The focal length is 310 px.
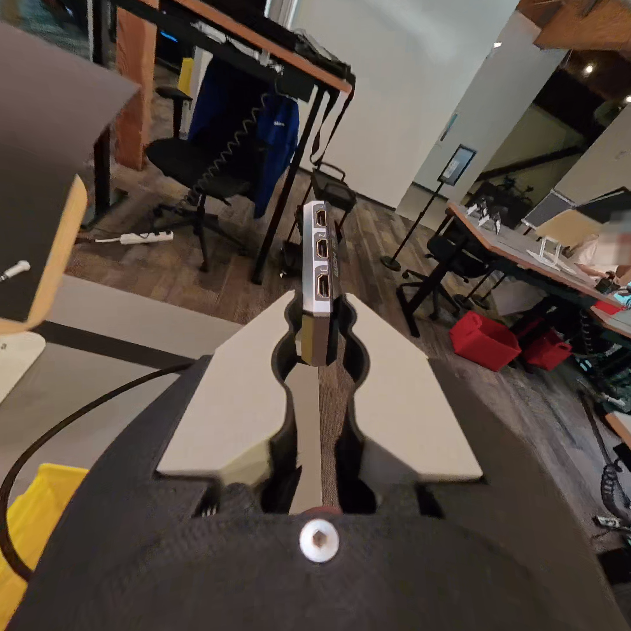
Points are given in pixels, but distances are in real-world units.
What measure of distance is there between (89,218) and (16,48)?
1.726 meters

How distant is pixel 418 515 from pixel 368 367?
1.59 inches

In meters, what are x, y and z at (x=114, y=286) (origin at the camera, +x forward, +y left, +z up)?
(1.618, 1.023, 0.147)

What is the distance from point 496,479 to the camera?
61mm

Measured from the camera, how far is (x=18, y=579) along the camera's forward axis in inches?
13.45

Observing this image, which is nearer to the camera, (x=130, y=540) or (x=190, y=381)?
(x=130, y=540)

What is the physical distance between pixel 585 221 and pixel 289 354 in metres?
2.586

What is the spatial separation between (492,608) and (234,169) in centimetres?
213.0

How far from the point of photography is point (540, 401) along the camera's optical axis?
8.216ft

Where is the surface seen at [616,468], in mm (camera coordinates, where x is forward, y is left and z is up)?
(1134, -1117, -569)

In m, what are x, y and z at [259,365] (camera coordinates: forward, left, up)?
(0.090, 0.016, -0.015)

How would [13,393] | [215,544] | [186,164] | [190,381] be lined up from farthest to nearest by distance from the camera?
[186,164], [13,393], [190,381], [215,544]

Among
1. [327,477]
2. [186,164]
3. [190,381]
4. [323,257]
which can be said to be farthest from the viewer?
[186,164]

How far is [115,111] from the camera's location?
481 millimetres

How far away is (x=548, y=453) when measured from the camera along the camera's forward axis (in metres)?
2.046

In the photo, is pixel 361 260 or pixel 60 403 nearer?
pixel 60 403

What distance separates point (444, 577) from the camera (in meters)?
0.044

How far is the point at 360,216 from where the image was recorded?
415.5 centimetres

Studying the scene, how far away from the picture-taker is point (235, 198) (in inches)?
117.89

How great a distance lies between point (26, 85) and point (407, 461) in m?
0.658

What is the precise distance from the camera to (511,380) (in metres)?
2.552

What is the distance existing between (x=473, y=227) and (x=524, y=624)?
7.643 feet

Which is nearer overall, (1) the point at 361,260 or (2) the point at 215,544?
(2) the point at 215,544
